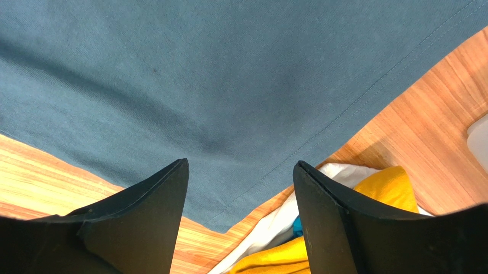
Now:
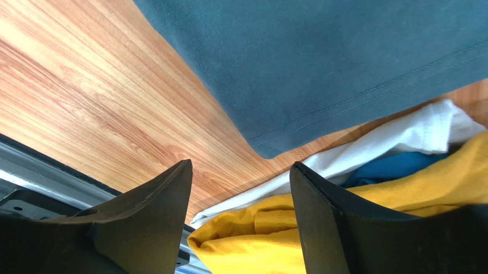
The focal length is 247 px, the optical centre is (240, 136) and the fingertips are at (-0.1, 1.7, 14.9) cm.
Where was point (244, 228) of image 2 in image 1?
out of view
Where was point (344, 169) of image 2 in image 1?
[284, 227]
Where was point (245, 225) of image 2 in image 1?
out of view
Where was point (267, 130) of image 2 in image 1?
[212, 216]
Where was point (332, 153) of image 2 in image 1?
[272, 215]
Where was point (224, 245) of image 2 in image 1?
out of view
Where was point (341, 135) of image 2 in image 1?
[272, 201]
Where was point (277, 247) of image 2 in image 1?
out of view
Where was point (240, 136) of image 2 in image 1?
[197, 224]
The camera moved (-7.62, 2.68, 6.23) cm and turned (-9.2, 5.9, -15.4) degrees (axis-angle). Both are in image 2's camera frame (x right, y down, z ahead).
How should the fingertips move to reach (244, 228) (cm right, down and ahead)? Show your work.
Match in image 1: out of view, so can't triangulate
Estimated depth ≈ 20.3 cm
Right of the camera = (x - centre x) * depth / focal length = (244 - 240) * 20.3 / 247 = 0.3 cm
Down from the camera = (y - centre y) * depth / focal length = (228 - 136) * 20.3 / 247 = 7.6 cm
From the fingertips = (right, down, depth) - fingertips = (0.3, 7.6, 20.3) - (-0.1, 1.7, 14.9) = (0.4, 5.9, 5.4) cm
Is that point where the fingertips would close? no
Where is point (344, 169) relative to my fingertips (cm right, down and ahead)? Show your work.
Match in image 1: (284, 227)
Lens distortion: small
Without the rotation = (284, 227) rotated by (9.2, -5.9, 15.4) degrees = (238, 189)
Disparity in x = 238 - 344 = -106 px
Pixels from centre = 238 - 240 = -2 px
Depth = (focal length * move right - pixels from centre * move ahead) / disparity = (247 * (-7.62) - (-2) * 6.23) / (-106) = (-1882.14 - (-12.46)) / (-106) = -1869.68 / (-106) = 17.6 cm
Right of the camera = (x - centre x) * depth / focal length = (344 - 240) * 17.6 / 247 = 7.4 cm
Down from the camera = (y - centre y) * depth / focal length = (169 - 136) * 17.6 / 247 = 2.4 cm
From the fingertips = (right, down, depth) - fingertips = (7.4, 2.4, 17.6) - (-0.1, 1.7, 14.9) = (7.5, 0.7, 2.7) cm
Is that point where the fingertips would close? no
